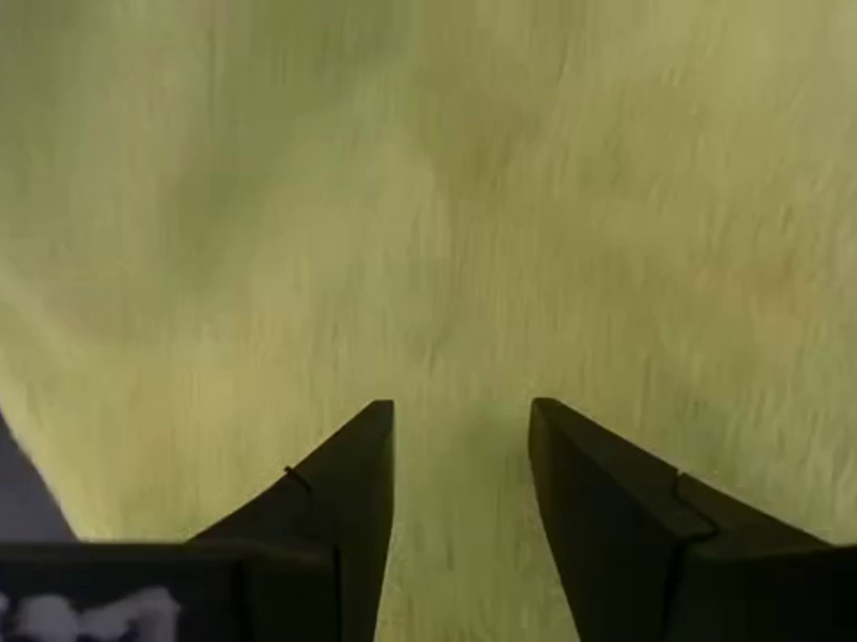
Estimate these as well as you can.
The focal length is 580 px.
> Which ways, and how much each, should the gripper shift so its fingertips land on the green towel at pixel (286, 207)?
Left by 4.4 centimeters, up by 2.9 centimeters, forward by 6.8 centimeters
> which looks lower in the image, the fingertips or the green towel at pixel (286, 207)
The fingertips
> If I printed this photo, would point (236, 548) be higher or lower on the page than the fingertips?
Lower
